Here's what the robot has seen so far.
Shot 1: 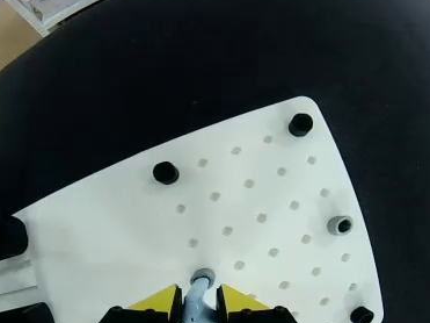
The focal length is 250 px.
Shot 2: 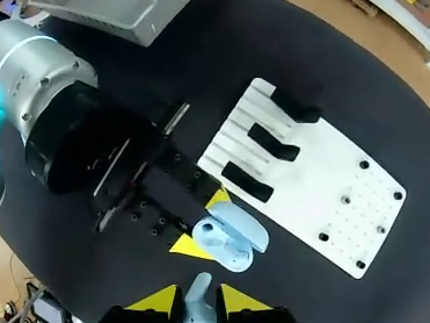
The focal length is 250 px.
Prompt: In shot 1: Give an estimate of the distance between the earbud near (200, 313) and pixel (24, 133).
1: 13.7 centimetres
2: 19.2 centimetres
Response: 2

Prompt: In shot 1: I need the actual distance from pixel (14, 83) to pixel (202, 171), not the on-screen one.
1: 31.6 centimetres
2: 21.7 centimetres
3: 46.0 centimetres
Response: 2

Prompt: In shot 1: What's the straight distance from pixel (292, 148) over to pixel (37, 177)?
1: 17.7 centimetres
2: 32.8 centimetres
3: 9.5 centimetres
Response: 1

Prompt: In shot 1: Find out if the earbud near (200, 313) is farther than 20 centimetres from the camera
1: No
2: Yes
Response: 1

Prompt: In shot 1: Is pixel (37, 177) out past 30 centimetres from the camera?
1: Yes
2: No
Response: 2

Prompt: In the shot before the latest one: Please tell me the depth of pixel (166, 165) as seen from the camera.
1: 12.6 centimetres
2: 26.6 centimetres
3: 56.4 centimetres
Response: 1

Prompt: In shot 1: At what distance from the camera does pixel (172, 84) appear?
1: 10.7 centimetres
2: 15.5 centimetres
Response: 2

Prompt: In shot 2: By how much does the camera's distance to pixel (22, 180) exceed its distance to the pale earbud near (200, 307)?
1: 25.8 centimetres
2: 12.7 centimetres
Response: 1

